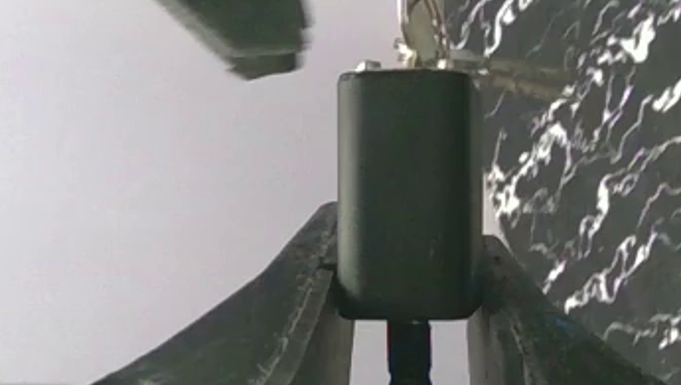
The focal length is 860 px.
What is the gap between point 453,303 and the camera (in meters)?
0.101

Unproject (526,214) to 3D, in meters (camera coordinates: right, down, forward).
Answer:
(0.183, 0.021, 0.827)

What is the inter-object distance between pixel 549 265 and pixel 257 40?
70.7cm

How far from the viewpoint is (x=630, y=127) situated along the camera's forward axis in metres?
0.661

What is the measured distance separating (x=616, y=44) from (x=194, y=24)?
0.602 metres

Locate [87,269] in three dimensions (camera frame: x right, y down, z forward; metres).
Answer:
(-0.222, 0.067, 0.788)

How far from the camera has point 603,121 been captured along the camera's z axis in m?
0.694

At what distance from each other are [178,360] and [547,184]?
2.381 ft

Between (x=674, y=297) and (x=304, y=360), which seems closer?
(x=304, y=360)

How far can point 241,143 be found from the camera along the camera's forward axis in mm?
877

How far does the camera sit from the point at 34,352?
0.748 m

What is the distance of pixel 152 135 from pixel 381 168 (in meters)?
0.779

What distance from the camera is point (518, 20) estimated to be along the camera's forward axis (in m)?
0.804

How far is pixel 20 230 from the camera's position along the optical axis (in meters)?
0.788

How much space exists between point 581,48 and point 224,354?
2.205 feet

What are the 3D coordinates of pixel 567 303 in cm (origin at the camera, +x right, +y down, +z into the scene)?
(21.0, 10.2, 77.7)

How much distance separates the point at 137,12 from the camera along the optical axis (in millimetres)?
911

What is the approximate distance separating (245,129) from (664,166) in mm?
429

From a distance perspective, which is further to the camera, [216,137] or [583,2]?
[216,137]

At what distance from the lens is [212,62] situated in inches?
35.69

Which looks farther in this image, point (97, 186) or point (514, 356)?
point (97, 186)

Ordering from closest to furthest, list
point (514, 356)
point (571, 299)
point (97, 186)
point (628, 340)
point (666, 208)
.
point (514, 356), point (666, 208), point (628, 340), point (571, 299), point (97, 186)

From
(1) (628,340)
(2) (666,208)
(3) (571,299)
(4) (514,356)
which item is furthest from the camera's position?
(3) (571,299)
